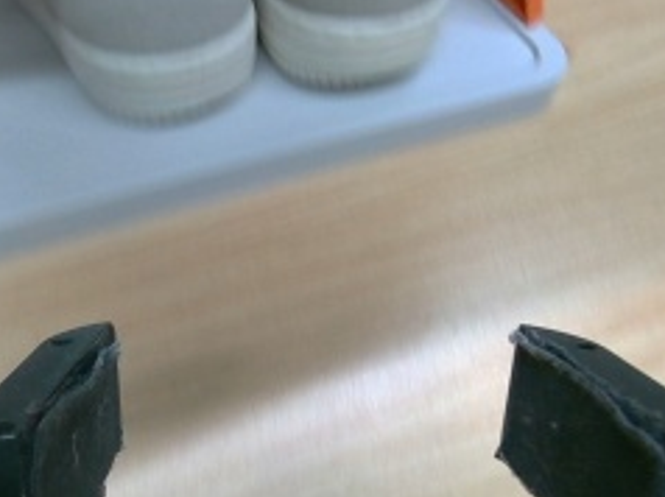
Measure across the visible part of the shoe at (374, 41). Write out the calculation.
Real size ≈ 5.5 cm
Opposite edges: (264, 41), (434, 41)
Size in the image = 434 - 264 = 170 px
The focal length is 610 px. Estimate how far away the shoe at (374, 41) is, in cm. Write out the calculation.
Depth = focal length · real size / size in the image = 610 · 5.5 / 170 = 19.7 cm
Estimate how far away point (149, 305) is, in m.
0.166
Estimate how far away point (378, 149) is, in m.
0.196
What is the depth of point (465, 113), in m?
0.200
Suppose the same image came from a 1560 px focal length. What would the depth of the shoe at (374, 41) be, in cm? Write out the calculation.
Depth = focal length · real size / size in the image = 1560 · 5.5 / 170 = 50.5 cm
